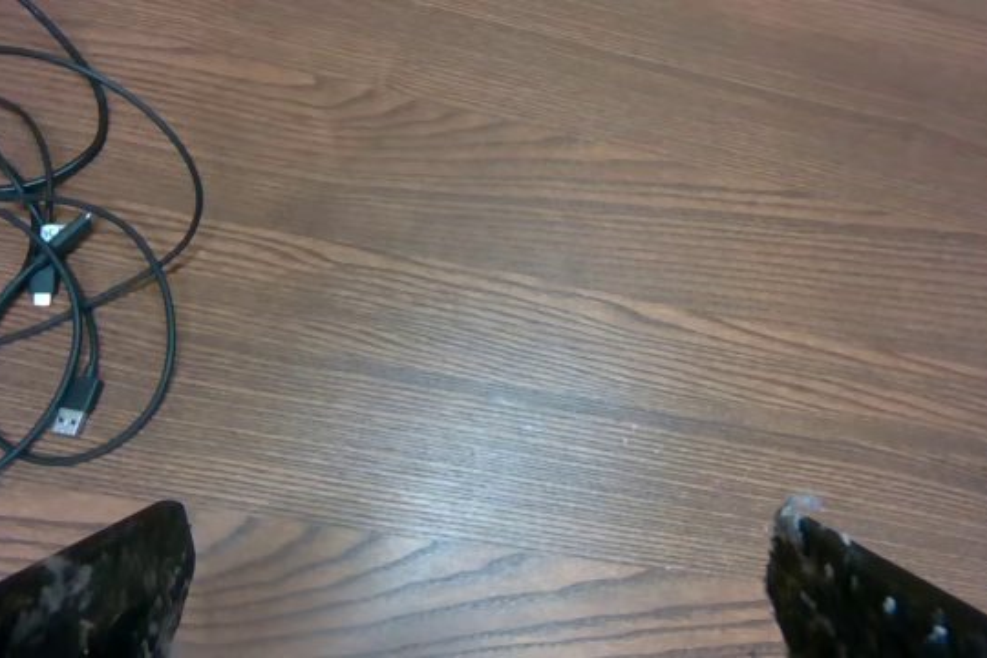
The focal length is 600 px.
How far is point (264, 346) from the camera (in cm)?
33.0
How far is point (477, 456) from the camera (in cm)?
33.3
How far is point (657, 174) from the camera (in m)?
0.430
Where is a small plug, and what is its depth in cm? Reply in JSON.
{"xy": [79, 401], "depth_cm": 29.9}
